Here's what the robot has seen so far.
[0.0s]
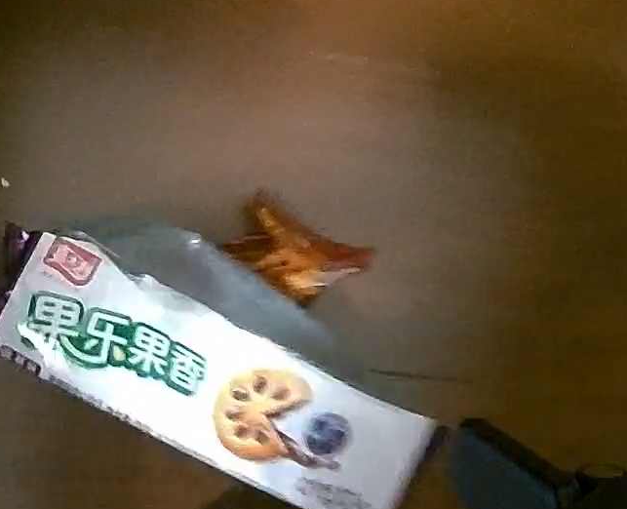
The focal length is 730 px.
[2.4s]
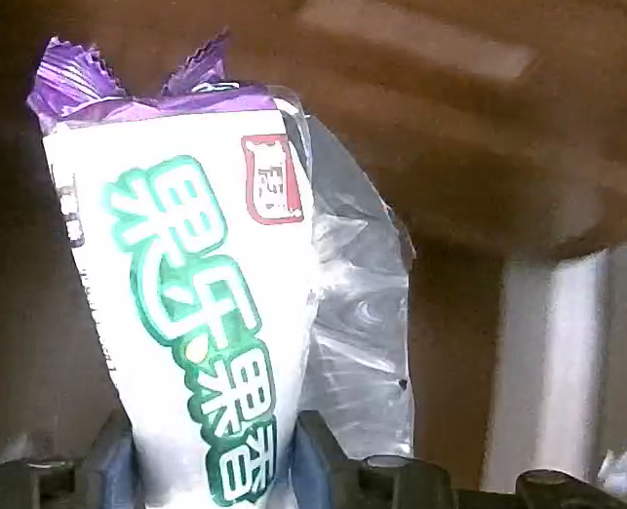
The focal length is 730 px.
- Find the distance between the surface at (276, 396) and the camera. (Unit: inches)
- 5.5 inches
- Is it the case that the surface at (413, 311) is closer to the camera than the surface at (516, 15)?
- No
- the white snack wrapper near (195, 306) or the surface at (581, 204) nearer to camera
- The white snack wrapper near (195, 306)
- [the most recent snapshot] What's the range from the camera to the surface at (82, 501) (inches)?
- 3.7 inches
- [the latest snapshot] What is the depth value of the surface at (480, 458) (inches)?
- 28.4 inches
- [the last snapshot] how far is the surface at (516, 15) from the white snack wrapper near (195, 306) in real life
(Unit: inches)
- 9.1 inches
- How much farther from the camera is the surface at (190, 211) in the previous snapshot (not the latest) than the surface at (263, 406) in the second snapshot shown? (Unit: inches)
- 6.7 inches
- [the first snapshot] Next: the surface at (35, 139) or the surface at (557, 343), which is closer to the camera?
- The surface at (35, 139)
